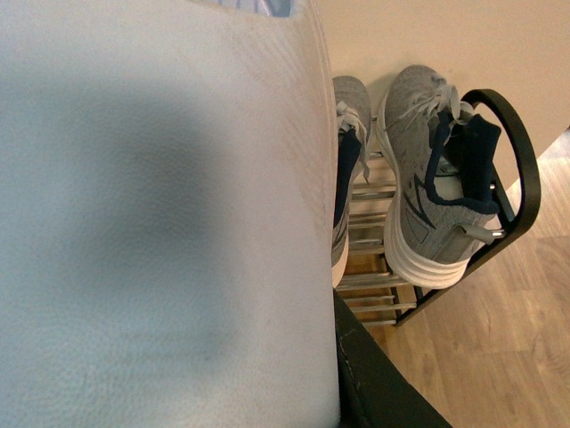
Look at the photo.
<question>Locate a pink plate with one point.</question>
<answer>I'd need a view that shows the pink plate, and this one doesn't.</answer>
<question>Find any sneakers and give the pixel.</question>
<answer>x=405, y=177</answer>
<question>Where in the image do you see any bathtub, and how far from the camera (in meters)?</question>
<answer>I can't spot any bathtub.</answer>
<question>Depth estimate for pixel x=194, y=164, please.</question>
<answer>roughly 0.066 m</answer>
